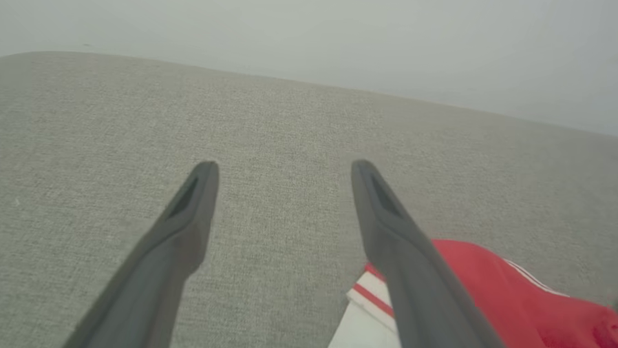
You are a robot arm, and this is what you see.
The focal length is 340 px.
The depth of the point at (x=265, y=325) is 176 millimetres.
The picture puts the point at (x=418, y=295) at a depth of 67 millimetres.
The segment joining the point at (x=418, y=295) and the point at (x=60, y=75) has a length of 414 millimetres.
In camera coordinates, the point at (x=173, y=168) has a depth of 246 millimetres.
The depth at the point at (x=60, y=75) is 337 millimetres.
